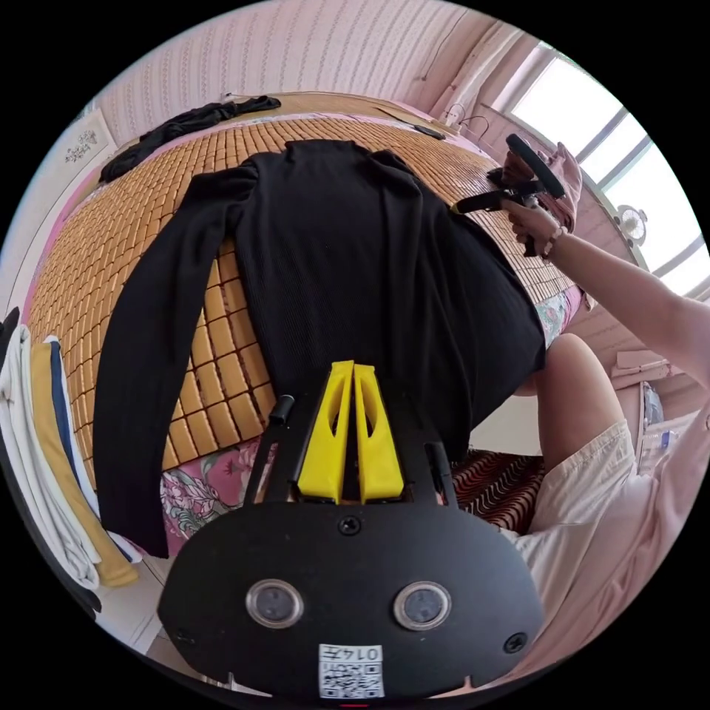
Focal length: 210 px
Tell me the distance from the viewpoint to the point at (x=322, y=328). (Unit: inches) -> The depth is 8.1 in.
is the camera less than 1 in away from the point at (x=409, y=521) -> No.
what depth is the point at (x=435, y=257) at
(Unit: inches) -> That's 10.3 in.
Give me the depth of the point at (x=482, y=492). (Unit: inches) -> Around 12.6 in.
Can you tell if the point at (x=494, y=464) is more than 24 in away from the camera? -> No.
Is the point at (x=359, y=330) less than 4 in out from the lens? -> No.
Estimate depth: the point at (x=225, y=230). (Unit: inches) -> The camera is 7.6 in from the point at (x=225, y=230).
